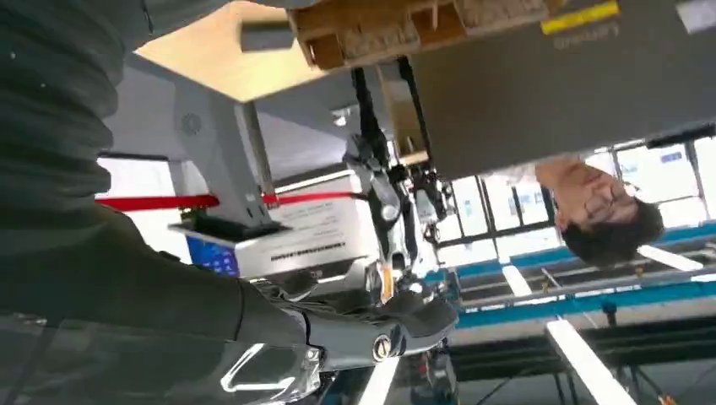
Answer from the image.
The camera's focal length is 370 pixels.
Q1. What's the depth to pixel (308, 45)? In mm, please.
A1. ~284 millimetres

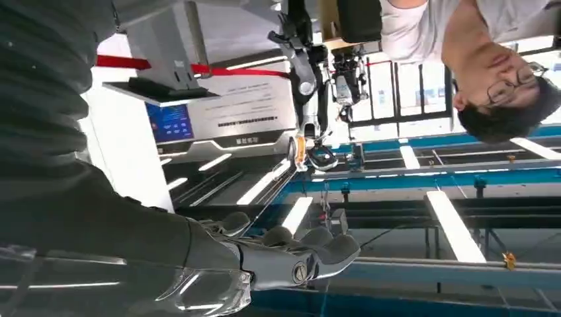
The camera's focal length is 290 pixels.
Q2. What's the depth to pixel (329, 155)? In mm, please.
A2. ~2288 millimetres

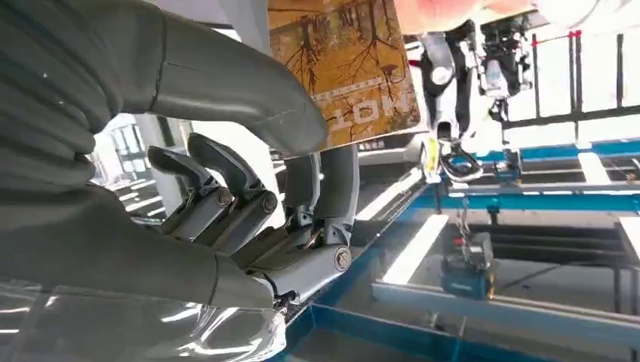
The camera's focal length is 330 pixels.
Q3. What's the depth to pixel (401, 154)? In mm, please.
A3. ~7228 millimetres

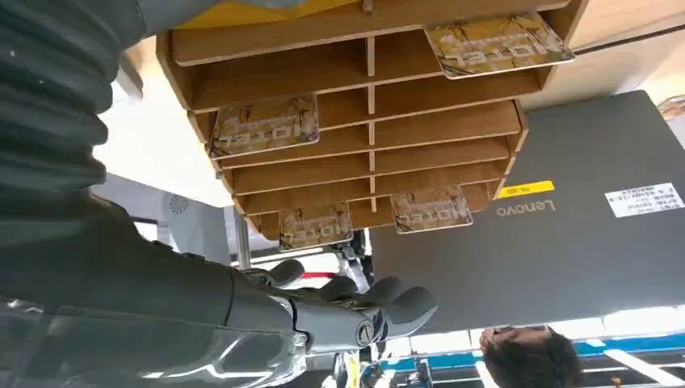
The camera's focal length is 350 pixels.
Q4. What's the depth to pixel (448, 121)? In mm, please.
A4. ~244 millimetres

